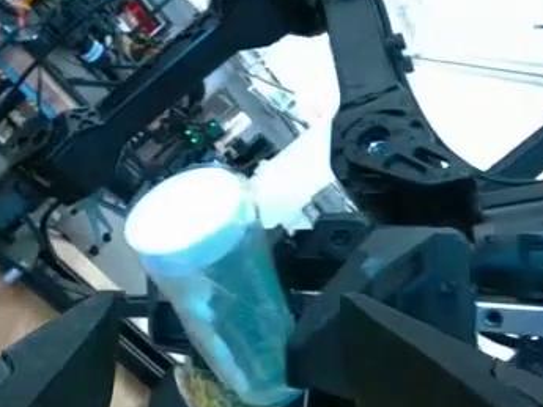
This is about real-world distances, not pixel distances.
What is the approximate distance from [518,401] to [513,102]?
316.4cm

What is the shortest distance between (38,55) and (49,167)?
3.682ft

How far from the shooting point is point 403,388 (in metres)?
0.084

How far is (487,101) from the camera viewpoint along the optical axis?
299.7 cm

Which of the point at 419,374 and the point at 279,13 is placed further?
the point at 279,13

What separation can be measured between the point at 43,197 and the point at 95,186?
60mm

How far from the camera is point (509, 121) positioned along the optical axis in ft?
9.576

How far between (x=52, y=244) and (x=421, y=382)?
0.548 m

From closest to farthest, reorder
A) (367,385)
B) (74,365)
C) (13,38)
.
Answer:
1. (74,365)
2. (367,385)
3. (13,38)

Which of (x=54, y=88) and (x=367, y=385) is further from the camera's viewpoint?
(x=54, y=88)

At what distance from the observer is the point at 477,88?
3.043 metres

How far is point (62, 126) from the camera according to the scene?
48.1cm

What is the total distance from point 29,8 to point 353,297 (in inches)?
69.51

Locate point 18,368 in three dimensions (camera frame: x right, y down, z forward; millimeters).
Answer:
(-34, 22, 64)

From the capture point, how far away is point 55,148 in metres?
0.472

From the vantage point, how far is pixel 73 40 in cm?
142.4

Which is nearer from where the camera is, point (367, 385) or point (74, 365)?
point (74, 365)

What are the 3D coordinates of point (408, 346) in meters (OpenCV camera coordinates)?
(0.021, 0.023, 0.083)

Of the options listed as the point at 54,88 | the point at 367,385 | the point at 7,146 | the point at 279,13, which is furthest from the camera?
the point at 54,88

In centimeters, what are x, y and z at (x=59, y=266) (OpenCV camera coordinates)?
(-24.7, 7.3, 56.1)

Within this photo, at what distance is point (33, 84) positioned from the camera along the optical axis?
1.419 meters

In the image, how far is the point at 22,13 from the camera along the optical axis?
1.509 metres

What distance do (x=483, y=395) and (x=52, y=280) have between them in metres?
0.536
